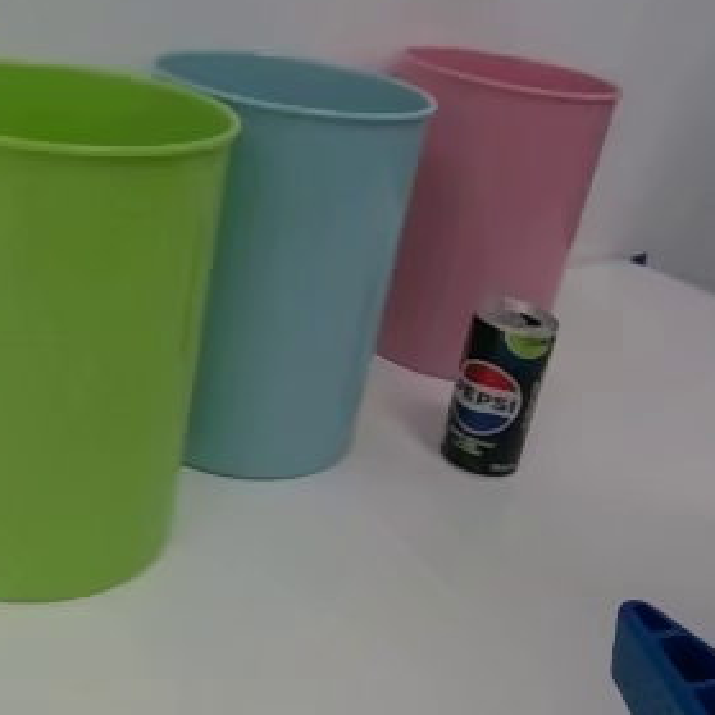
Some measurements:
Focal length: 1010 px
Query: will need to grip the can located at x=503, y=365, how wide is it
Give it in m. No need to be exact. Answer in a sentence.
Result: The estimated width of the can located at x=503, y=365 is 0.05 m.
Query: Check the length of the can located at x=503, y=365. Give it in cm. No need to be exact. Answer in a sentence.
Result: The span of the can located at x=503, y=365 along its longest direction is 11 cm.
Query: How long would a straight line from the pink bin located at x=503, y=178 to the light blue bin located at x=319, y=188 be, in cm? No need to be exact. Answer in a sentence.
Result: A straight line from the pink bin located at x=503, y=178 to the light blue bin located at x=319, y=188 would be 21 cm long.
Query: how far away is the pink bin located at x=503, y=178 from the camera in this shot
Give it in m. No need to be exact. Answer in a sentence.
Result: Seen from the camera, the pink bin located at x=503, y=178 lies at a depth of 0.66 m.
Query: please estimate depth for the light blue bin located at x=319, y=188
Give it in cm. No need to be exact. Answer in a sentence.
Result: The camera is separated from the light blue bin located at x=319, y=188 by 50 cm.
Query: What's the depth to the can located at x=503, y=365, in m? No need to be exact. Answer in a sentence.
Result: The distance between the lens and the can located at x=503, y=365 is 0.58 m.
